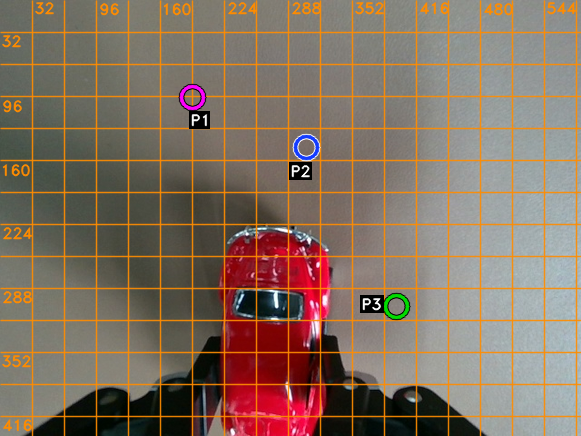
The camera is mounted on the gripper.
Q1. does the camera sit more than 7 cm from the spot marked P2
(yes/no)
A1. Yes

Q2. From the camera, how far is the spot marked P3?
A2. 15.1 cm

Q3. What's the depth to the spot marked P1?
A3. 14.1 cm

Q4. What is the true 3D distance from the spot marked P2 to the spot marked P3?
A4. 7.7 cm

